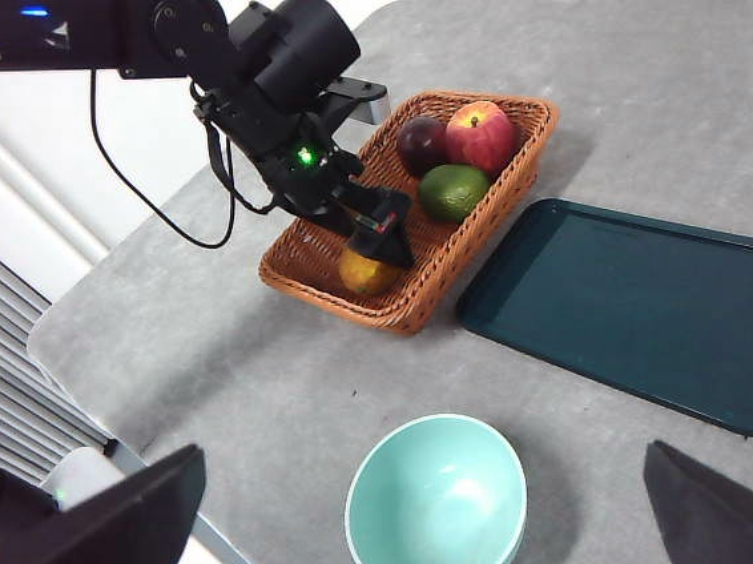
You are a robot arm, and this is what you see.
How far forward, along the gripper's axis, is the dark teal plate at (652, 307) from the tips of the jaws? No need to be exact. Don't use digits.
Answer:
Thirty-four centimetres
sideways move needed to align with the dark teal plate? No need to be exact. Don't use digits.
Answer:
Eighteen centimetres right
